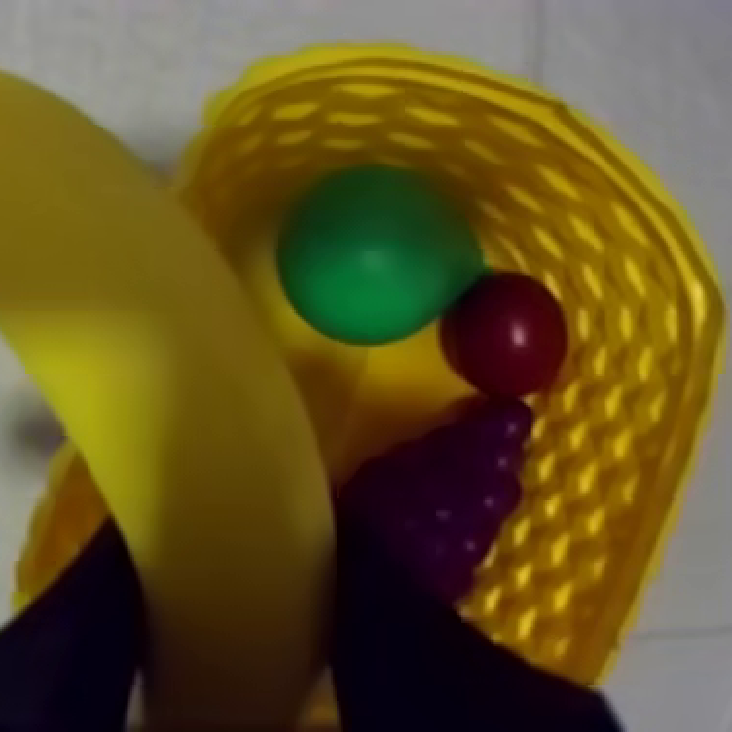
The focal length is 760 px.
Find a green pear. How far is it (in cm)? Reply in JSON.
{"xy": [376, 254], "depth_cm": 23.9}
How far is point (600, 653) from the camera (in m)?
0.210
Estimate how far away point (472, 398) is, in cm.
29.4
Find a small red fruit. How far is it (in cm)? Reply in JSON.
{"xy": [505, 331], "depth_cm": 26.0}
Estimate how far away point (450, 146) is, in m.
0.242
